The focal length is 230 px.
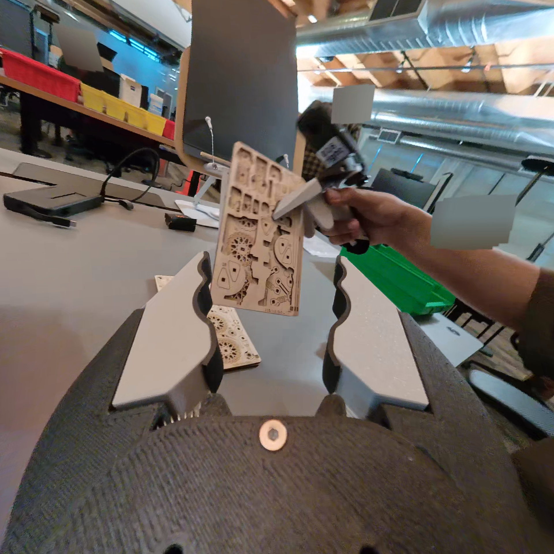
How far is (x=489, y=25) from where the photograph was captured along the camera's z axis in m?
2.03

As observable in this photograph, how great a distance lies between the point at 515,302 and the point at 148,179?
3680 mm

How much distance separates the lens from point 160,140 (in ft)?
4.78

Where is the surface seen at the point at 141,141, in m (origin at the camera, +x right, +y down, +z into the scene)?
(-0.904, -0.907, 1.554)

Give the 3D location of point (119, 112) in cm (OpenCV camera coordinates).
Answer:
(-94.2, -98.5, 138.8)

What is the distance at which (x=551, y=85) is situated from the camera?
3.39m

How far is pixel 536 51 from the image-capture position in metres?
2.98

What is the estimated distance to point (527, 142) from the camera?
388.7 cm

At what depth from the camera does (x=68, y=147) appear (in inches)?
116.19

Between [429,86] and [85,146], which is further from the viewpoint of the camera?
[429,86]

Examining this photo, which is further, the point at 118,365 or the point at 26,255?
the point at 26,255

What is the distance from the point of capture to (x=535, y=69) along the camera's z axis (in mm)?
3309

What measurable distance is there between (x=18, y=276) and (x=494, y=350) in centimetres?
384.2

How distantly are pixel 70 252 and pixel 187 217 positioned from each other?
0.23 m

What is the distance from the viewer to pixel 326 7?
3.78 metres

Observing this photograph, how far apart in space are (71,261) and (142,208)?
0.877ft

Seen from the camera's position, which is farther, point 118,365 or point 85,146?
point 85,146
